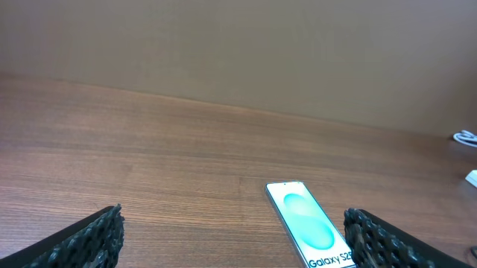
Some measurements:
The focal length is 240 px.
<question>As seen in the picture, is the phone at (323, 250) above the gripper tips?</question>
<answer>No.</answer>
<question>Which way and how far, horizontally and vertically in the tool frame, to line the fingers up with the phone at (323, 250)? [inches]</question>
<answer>4.1 inches to the right, 7.1 inches down.</answer>
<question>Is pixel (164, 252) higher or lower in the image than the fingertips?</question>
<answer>Lower.</answer>
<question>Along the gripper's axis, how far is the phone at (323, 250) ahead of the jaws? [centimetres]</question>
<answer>~12.8 centimetres.</answer>
